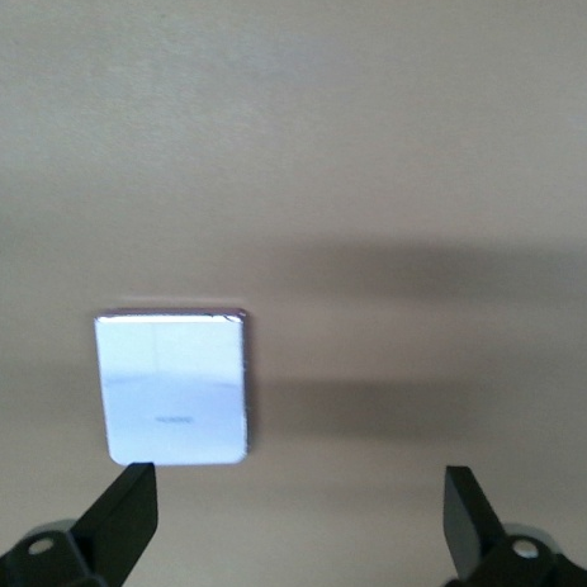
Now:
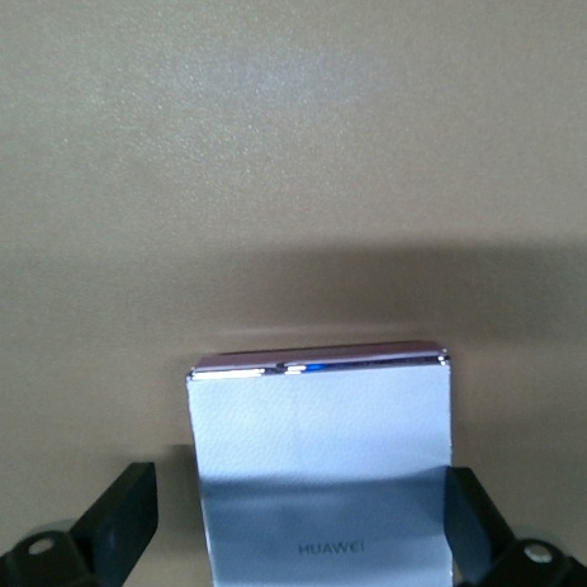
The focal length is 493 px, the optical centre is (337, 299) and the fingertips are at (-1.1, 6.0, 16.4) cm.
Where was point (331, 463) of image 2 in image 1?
[175, 371]
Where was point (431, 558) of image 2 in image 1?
[232, 430]
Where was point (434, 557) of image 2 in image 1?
[234, 430]
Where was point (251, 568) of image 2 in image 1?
[129, 429]
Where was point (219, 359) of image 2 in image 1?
[117, 311]
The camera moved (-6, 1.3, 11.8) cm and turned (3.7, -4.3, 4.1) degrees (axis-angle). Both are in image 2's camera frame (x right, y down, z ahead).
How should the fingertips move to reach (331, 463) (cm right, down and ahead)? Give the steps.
Same point in image 1: (175, 371)
Lens distortion: small
With the camera's turn undone = (175, 371) rotated by (-3.7, 4.3, -4.1) degrees = (220, 412)
Parallax in x = 220 - 331 = -111 px
Pixels from centre = 220 - 337 = -117 px
Depth = (focal length · move right - pixels from centre · move ahead) / parallax = (493 · (-6) - (-117) · 11.8) / (-111) = (-2958 - (-1380.6)) / (-111) = -1577.4 / (-111) = 14.2 cm
Right of the camera = (x - centre x) · depth / focal length = (331 - 337) · 14.2 / 493 = -0.2 cm
Down from the camera = (y - centre y) · depth / focal length = (463 - 299) · 14.2 / 493 = 4.7 cm
From the fingertips = (right, down, depth) - fingertips = (-0.2, 4.7, 14.2) - (-1.1, 6.0, 16.4) = (0.9, -1.3, -2.2) cm
Between the fingers? maybe
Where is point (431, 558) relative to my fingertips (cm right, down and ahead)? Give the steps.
Same point in image 1: (232, 430)
Lens distortion: small
With the camera's turn undone = (232, 430) rotated by (-3.7, 4.3, -4.1) degrees = (279, 469)
Parallax in x = 279 - 431 = -152 px
Pixels from centre = 279 - 337 = -58 px
Depth = (focal length · move right - pixels from centre · move ahead) / parallax = (493 · (-6) - (-58) · 11.8) / (-152) = (-2958 - (-684.4)) / (-152) = -2273.6 / (-152) = 15.0 cm
Right of the camera = (x - centre x) · depth / focal length = (431 - 337) · 15.0 / 493 = 2.9 cm
Down from the camera = (y - centre y) · depth / focal length = (558 - 299) · 15.0 / 493 = 7.9 cm
From the fingertips = (right, down, depth) - fingertips = (2.9, 7.9, 15.0) - (-1.1, 6.0, 16.4) = (4.0, 1.9, -1.4) cm
Between the fingers? no
